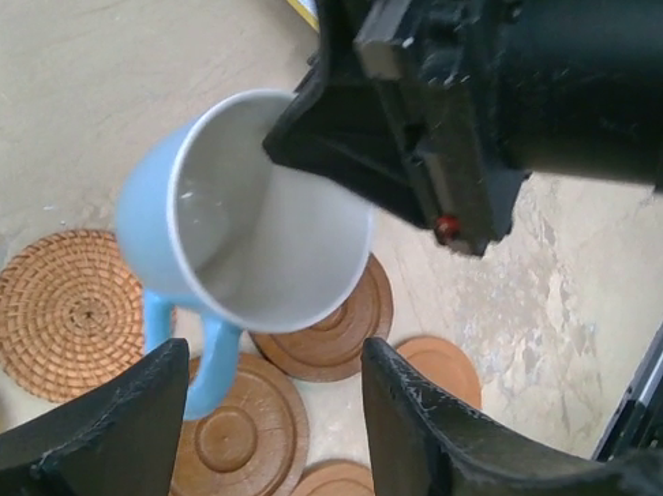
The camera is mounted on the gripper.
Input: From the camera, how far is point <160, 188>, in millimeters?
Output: 166 millimeters
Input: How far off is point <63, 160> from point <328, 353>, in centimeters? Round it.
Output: 22 centimeters
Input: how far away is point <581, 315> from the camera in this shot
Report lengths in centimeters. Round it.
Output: 47 centimeters
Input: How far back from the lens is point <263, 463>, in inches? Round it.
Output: 13 inches
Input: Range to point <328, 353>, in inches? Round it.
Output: 14 inches
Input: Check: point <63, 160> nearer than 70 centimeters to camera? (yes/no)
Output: yes
